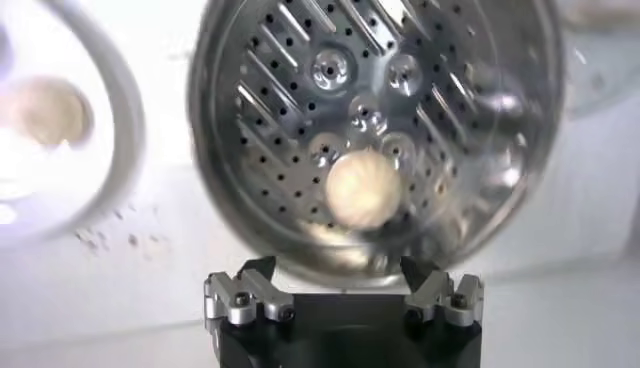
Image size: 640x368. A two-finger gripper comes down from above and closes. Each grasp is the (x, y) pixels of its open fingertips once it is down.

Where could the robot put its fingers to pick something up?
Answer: [[326, 218], [397, 160]]

